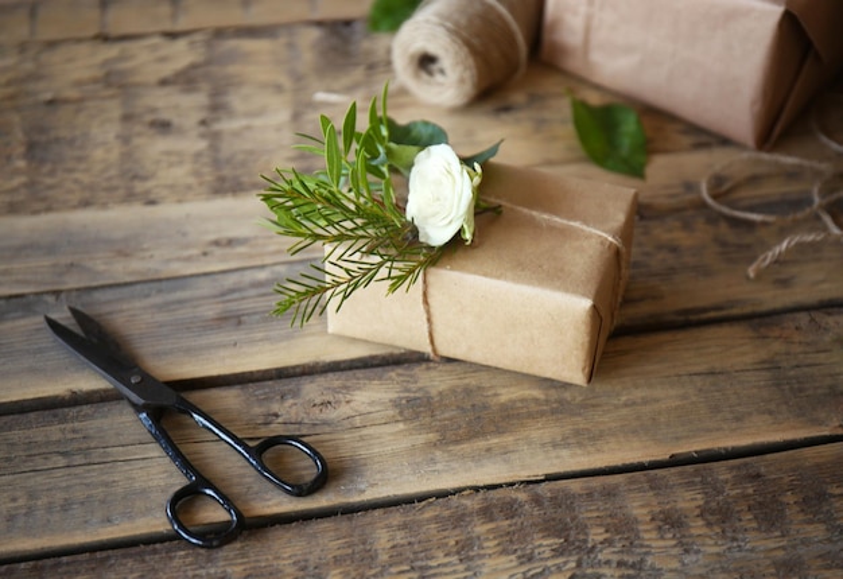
Does the width of the scissors finger loop at 198,533 exceed 1.7cm? Yes or no?

Yes

how long the brown paper parcel at 515,282 in real life
In centimeters, please.

It comes to about 15.8cm.

Please tell me the depth of the scissors finger loop at 198,533 as seen from the camera. In centimeters, please.

About 69.2cm from the camera.

Say the depth of the scissors handle at 208,488. In centimeters, please.

Its depth is about 70.2cm.

